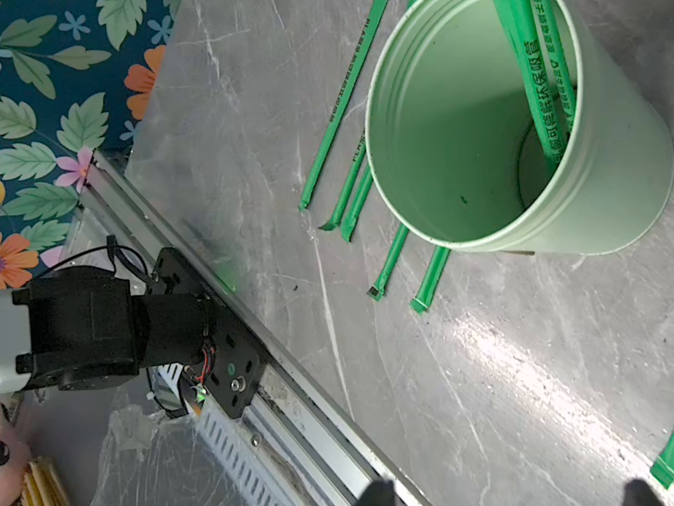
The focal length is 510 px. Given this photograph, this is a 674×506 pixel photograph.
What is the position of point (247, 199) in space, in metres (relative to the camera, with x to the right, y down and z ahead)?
(-0.081, -0.052, 0.559)

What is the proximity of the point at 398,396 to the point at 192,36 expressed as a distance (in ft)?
1.513

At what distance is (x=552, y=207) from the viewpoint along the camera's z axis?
17.3 centimetres

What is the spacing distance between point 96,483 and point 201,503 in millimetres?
208

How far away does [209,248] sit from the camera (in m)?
0.602

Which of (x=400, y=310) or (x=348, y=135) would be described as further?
(x=348, y=135)

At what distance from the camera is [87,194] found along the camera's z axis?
0.804m

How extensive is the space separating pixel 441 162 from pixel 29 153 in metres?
0.652

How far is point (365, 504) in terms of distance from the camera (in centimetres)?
9.1

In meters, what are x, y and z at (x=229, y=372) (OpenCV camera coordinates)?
(-0.092, 0.104, 0.546)

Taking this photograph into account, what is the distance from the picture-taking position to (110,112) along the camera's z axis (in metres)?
0.778

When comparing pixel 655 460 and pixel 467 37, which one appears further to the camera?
pixel 655 460

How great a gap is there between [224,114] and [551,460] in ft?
1.506

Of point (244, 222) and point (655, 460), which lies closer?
point (655, 460)

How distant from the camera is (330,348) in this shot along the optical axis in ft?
1.530

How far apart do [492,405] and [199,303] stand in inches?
13.08

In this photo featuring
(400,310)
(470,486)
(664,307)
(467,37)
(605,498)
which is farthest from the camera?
(400,310)

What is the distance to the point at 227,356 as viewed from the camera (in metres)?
0.552

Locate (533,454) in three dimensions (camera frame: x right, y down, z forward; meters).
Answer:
(0.130, 0.125, 0.324)

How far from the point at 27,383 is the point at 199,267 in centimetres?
17.8

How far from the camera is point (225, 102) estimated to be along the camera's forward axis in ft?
1.954

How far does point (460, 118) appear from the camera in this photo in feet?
0.874

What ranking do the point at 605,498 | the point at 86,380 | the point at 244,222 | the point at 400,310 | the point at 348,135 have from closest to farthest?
the point at 605,498 < the point at 400,310 < the point at 348,135 < the point at 86,380 < the point at 244,222
